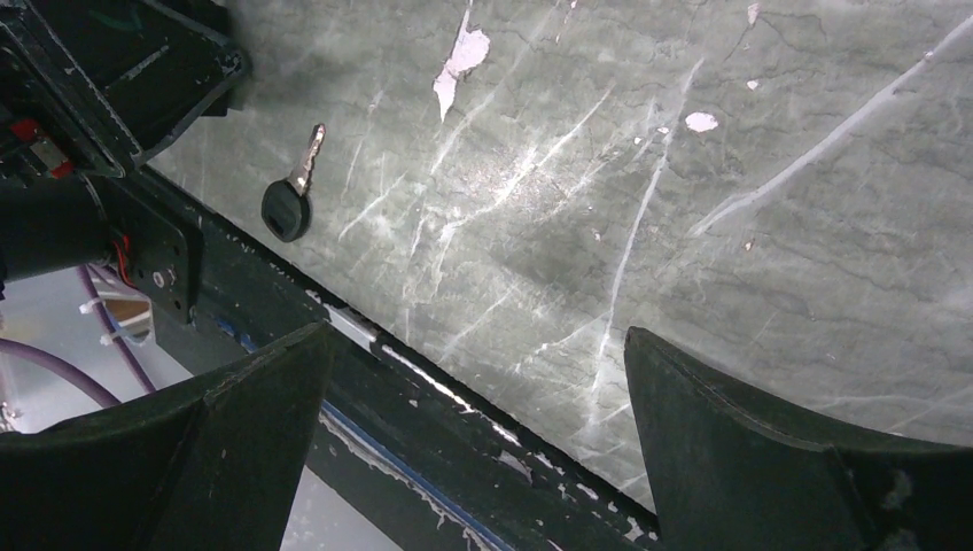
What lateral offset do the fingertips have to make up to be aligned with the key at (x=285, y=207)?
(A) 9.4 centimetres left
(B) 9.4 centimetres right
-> A
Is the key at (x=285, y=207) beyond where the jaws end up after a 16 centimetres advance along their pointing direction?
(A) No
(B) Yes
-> A
